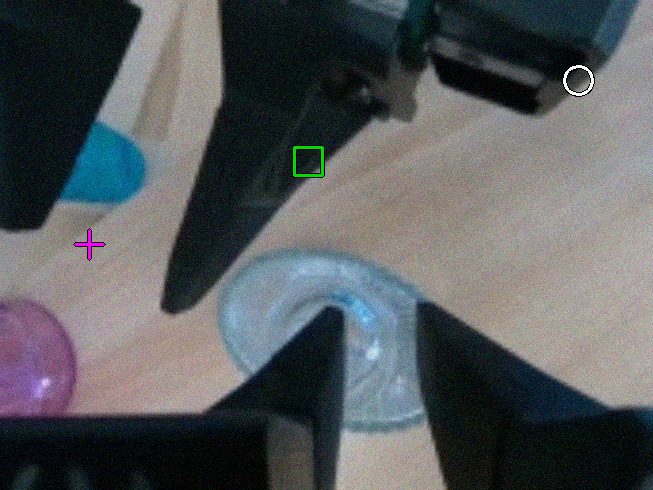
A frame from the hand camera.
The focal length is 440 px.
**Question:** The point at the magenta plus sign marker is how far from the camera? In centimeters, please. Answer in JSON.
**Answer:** {"result_cm": 20.6}

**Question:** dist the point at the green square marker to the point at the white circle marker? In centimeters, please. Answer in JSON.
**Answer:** {"result_cm": 6.1}

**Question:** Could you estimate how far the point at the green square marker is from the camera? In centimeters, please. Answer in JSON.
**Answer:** {"result_cm": 11.2}

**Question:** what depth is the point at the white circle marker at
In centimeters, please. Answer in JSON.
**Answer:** {"result_cm": 7.6}

